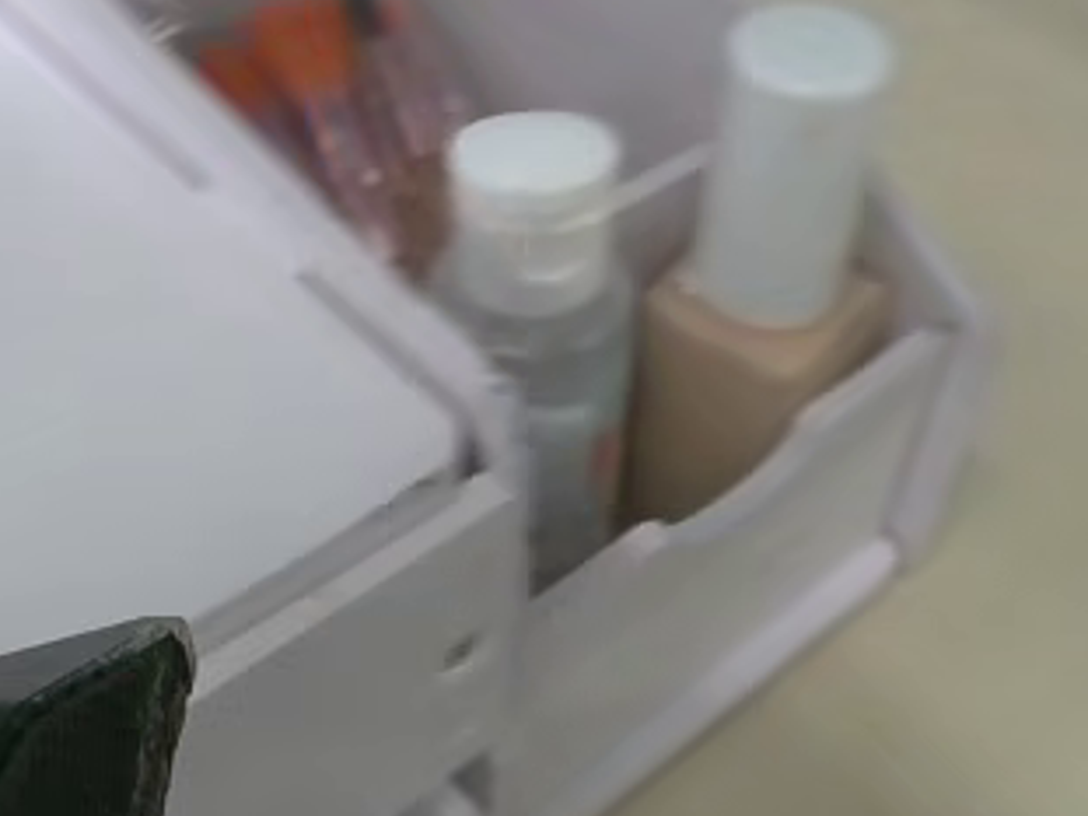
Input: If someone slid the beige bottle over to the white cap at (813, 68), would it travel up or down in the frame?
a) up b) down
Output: a) up
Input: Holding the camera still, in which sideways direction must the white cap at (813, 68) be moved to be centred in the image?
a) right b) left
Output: b) left
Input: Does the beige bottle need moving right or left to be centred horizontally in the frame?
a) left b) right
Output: a) left
